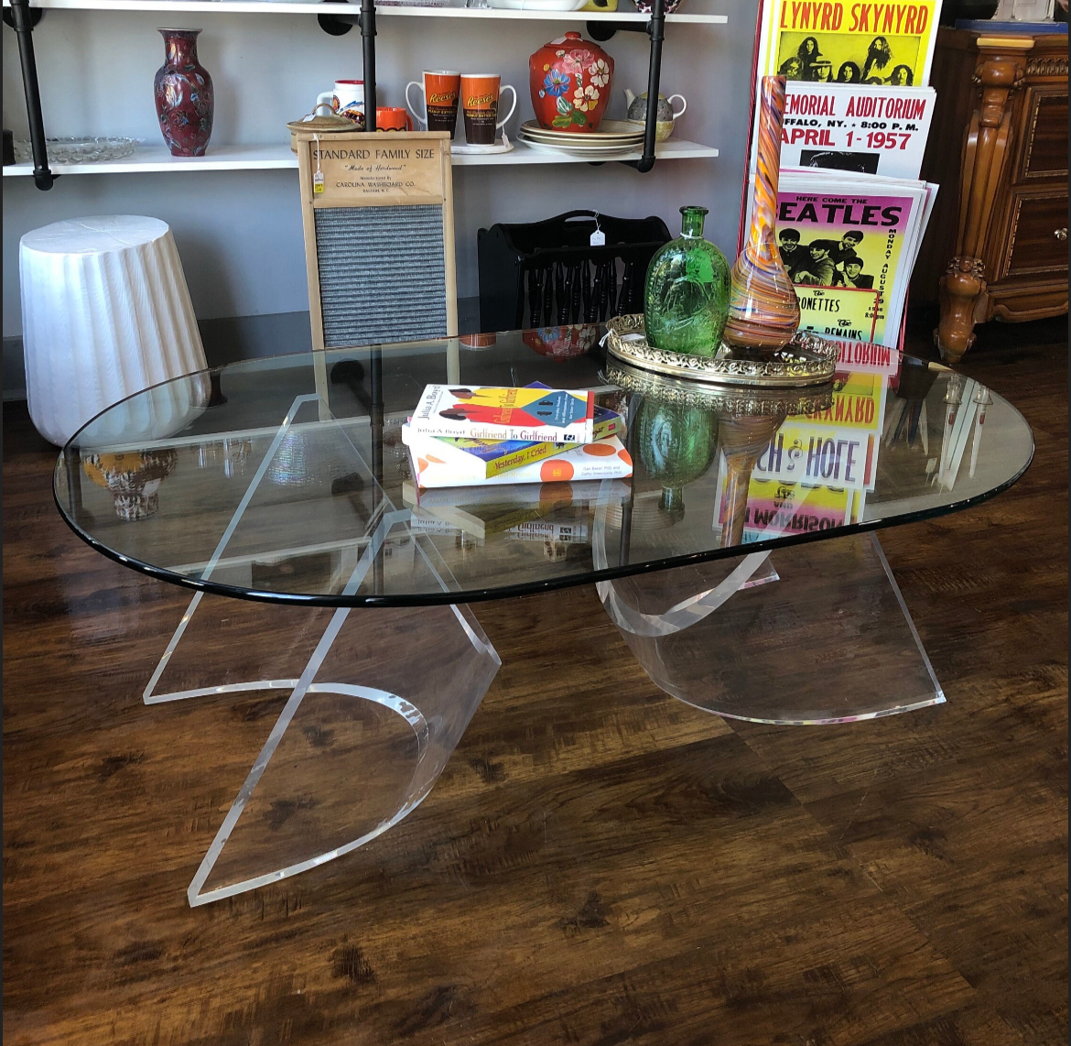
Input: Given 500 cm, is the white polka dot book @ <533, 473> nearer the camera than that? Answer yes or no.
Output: yes
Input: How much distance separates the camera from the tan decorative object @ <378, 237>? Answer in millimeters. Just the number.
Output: 2984
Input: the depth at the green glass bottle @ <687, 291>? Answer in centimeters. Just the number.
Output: 228.7
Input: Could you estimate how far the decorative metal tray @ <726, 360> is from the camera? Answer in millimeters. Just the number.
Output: 2319
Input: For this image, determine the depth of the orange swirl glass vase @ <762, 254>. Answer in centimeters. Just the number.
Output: 231.1
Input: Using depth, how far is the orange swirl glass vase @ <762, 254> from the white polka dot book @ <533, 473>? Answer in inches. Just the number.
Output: 21.1
